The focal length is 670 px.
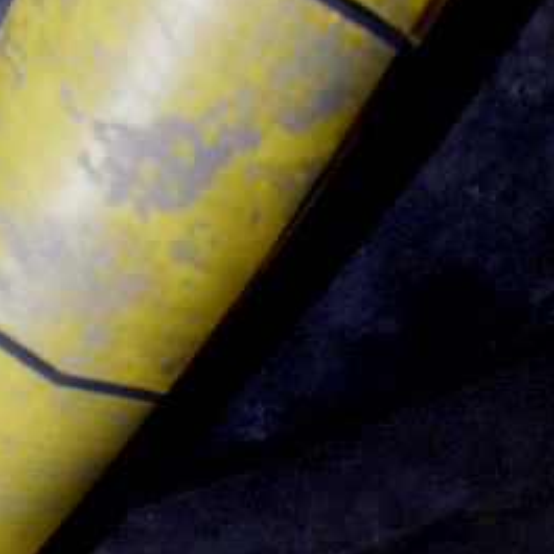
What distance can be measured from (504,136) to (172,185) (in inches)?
32.9

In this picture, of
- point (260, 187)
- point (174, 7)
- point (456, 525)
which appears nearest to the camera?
point (174, 7)

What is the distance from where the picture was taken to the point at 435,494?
4.33 feet

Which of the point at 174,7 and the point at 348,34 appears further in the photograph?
the point at 348,34

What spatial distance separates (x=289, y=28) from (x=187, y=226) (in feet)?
0.72

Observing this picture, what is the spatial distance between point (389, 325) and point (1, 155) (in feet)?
2.82

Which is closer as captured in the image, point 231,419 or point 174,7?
point 174,7

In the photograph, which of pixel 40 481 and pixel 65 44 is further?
pixel 40 481

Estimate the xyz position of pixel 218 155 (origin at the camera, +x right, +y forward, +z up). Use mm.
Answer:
(-58, 650, 120)

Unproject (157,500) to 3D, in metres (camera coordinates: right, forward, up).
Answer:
(-0.23, 1.30, -0.43)

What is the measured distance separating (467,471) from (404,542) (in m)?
0.18

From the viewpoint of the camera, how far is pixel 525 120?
4.15 feet

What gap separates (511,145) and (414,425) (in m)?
0.56

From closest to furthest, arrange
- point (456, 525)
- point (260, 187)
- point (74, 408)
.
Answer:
point (260, 187), point (74, 408), point (456, 525)

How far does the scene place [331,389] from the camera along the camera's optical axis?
1355 mm

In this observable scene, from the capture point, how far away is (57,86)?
2.06 ft

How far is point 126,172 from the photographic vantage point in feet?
2.13

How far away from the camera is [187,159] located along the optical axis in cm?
64

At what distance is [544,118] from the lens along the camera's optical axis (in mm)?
1269

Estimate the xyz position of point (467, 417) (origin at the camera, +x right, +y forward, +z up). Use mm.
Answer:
(359, 1289, -264)

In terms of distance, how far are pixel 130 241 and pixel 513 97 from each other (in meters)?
0.88

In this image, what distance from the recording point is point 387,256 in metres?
1.30

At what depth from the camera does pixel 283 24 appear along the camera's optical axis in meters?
0.60
